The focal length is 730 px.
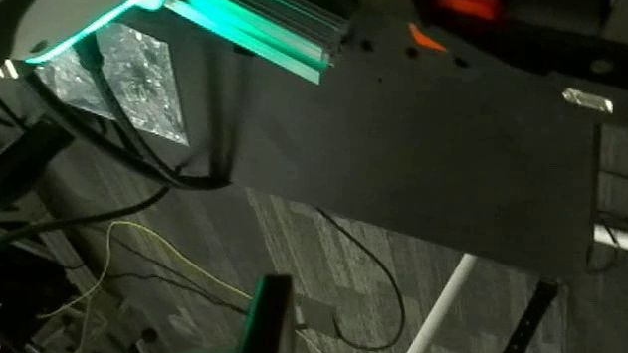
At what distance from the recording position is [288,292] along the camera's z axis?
0.148m

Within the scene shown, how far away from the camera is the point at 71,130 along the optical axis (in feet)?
1.498

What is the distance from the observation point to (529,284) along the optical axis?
1.819 meters

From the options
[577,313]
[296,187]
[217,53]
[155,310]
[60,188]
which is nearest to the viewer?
[217,53]

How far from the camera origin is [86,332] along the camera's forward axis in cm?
393.6

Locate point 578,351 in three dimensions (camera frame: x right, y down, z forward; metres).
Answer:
(0.708, 0.469, 1.902)

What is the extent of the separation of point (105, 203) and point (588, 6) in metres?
2.989

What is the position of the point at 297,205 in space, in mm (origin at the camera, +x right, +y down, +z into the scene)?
(-51, 91, 2276)

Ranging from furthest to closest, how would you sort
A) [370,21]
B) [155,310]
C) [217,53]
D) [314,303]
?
1. [155,310]
2. [314,303]
3. [217,53]
4. [370,21]

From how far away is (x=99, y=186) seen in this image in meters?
3.035

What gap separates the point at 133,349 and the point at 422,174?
3903 mm

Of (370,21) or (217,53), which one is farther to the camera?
(217,53)

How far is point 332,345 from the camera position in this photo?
9.260 ft

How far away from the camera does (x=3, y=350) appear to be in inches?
147.88

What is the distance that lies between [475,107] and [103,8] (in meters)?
0.182

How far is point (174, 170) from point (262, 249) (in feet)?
6.849

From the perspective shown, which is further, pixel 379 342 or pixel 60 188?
pixel 60 188

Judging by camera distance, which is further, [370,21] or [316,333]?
[316,333]

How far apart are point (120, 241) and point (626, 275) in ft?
7.600

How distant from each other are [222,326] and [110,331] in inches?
36.00

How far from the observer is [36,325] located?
12.468 ft

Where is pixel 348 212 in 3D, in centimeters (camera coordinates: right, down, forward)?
(2.4, 2.5, 50.3)

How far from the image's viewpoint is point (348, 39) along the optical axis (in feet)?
1.208
